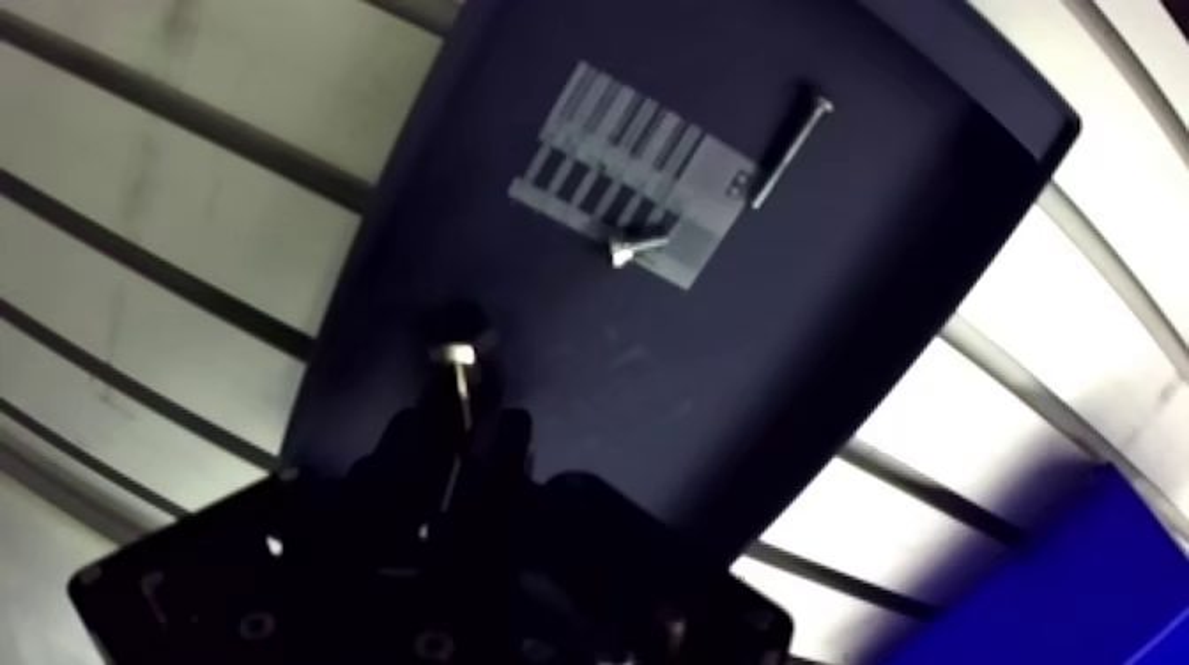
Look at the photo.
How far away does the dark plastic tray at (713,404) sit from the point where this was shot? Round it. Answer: 19 centimetres.
